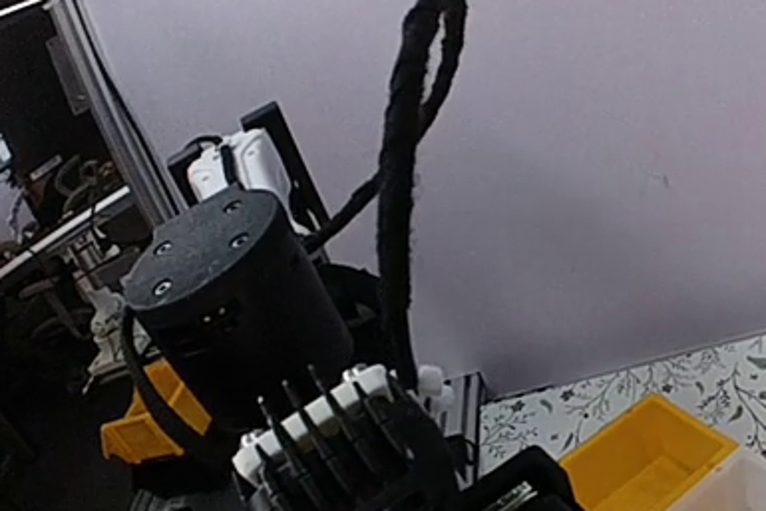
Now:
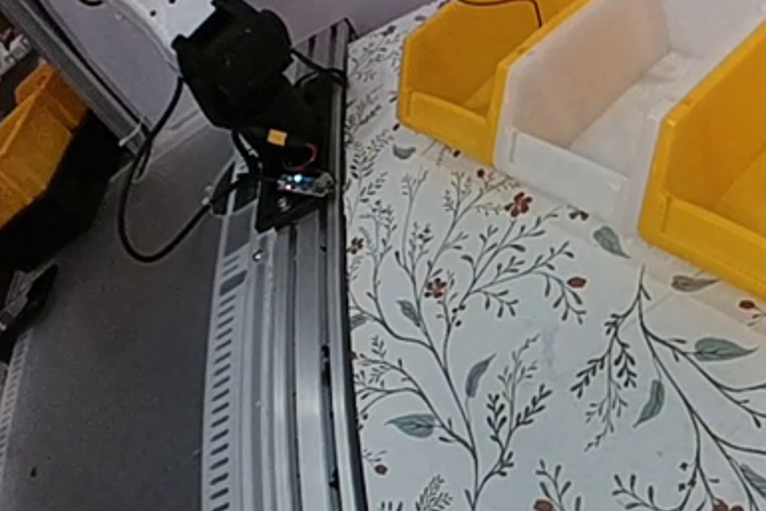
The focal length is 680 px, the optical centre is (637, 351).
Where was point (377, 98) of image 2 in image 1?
hidden
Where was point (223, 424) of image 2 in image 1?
out of view
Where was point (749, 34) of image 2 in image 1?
out of view
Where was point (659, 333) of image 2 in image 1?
out of view
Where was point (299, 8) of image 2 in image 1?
[440, 356]
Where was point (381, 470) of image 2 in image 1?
out of view
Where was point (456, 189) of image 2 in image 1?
out of view
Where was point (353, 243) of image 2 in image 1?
out of view
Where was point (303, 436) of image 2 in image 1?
out of view
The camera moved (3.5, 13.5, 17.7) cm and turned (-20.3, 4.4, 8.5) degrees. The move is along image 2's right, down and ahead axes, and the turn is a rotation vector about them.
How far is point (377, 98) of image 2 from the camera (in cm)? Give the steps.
Match in image 1: hidden, so can't triangulate
Estimated depth ≈ 54.8 cm
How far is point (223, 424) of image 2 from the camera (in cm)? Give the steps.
Match in image 1: out of view, so can't triangulate
Estimated depth ≈ 40.7 cm
